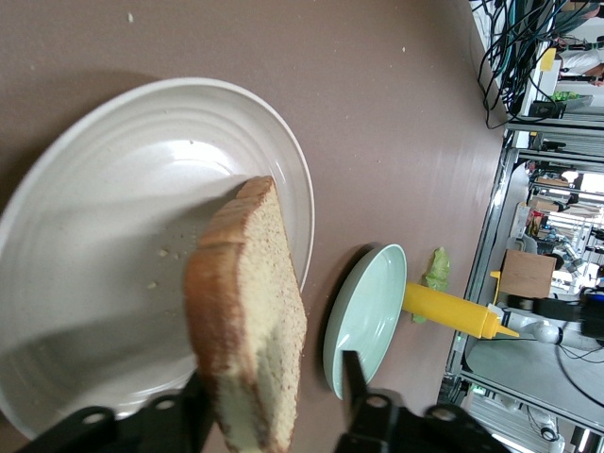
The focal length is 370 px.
> Which way is the plate located at <113, 189>, left or right of the gripper jaws?
A: right
B: left
B
> What left/right and up/down correction puts the slice located at <248, 322> dead ahead of the jaws?
A: 0.3 in left; 1.5 in up
B: 0.3 in left; 1.5 in down
A
